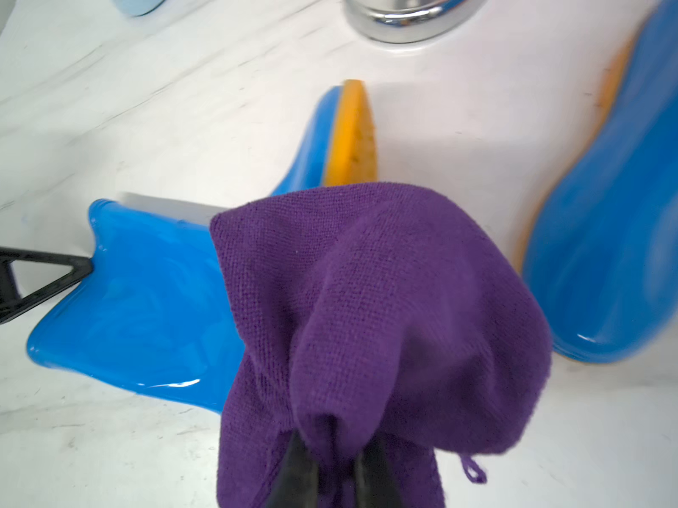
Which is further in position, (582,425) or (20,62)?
(20,62)

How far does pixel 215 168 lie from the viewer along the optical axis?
11.49 inches

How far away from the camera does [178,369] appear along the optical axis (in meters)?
0.235

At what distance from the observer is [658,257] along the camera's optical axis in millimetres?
152

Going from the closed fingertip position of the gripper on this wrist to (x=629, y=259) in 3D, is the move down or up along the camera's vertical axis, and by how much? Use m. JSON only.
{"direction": "up", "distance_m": 0.048}

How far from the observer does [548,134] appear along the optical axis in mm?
222

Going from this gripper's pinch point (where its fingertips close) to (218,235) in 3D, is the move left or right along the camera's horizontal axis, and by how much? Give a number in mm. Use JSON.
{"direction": "left", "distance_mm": 43}

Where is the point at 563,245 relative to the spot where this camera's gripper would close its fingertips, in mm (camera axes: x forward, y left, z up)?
(68, -123, 55)

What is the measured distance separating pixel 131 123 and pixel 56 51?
0.224 metres

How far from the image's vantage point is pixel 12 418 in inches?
10.83

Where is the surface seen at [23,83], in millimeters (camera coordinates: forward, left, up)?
(410, 461, 233)

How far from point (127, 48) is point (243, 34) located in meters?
0.176

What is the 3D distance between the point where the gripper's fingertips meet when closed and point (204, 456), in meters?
0.197

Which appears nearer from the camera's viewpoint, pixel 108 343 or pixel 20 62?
pixel 108 343

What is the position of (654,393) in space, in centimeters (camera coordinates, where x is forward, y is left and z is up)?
(17.1, -18.8, -7.7)

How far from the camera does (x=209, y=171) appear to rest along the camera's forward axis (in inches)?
11.51

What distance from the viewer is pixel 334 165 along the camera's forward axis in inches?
6.65

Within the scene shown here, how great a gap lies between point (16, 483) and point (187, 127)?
355mm

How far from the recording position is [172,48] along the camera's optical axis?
0.351 m

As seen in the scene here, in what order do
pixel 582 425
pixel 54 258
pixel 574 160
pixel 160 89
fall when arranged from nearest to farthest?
pixel 582 425, pixel 574 160, pixel 54 258, pixel 160 89

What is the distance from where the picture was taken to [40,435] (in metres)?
0.263

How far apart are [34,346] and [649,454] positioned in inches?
18.02

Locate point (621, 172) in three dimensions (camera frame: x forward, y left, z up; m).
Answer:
(0.153, -0.151, 0.041)

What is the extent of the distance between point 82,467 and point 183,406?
0.354 ft

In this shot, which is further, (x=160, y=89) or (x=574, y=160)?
(x=160, y=89)

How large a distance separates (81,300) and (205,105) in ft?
0.737

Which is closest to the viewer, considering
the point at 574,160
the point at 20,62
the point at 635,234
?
the point at 635,234
